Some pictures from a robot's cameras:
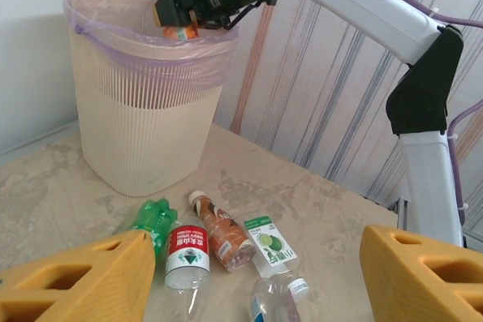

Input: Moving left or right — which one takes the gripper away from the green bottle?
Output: Right
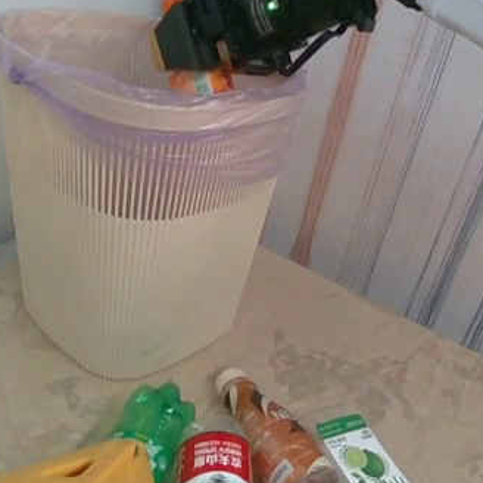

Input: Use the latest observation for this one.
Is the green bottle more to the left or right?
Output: Left
